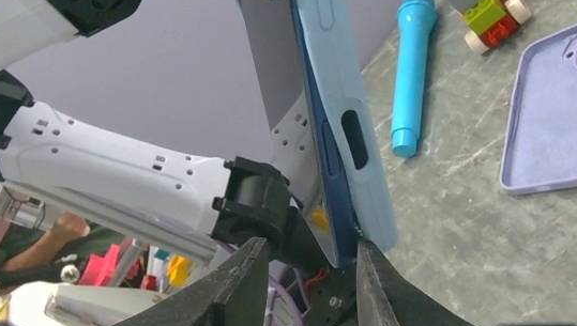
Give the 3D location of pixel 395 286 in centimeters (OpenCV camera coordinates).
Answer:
(2.3, 2.7, 9.7)

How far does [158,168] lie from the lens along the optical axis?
445mm

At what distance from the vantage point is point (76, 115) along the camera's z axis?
2.342 ft

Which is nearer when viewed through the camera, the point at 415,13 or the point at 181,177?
the point at 181,177

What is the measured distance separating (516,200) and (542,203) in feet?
0.074

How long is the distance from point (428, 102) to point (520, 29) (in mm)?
118

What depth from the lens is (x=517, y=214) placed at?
34.6 cm

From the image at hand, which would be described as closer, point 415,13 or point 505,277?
point 505,277

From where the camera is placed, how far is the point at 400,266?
0.427m

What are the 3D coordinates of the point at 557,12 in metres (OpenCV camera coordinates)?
(0.249, -0.140, 0.416)

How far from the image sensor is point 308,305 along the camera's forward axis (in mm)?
505

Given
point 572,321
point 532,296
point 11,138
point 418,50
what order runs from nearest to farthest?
1. point 572,321
2. point 532,296
3. point 11,138
4. point 418,50

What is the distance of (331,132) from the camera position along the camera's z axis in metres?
0.120

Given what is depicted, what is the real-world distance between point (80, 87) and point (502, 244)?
604 mm

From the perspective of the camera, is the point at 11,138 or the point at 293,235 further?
the point at 293,235

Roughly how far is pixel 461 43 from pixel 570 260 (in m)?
0.302

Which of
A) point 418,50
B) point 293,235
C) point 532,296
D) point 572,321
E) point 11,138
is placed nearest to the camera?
point 572,321

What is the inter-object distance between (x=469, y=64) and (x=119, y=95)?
492 mm

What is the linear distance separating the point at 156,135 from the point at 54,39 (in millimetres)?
441

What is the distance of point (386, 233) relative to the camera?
13.5 cm

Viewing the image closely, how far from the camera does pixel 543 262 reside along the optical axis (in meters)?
0.308

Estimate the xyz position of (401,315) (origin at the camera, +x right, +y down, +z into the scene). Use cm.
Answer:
(2.1, 2.8, 8.1)

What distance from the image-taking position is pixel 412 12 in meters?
0.567
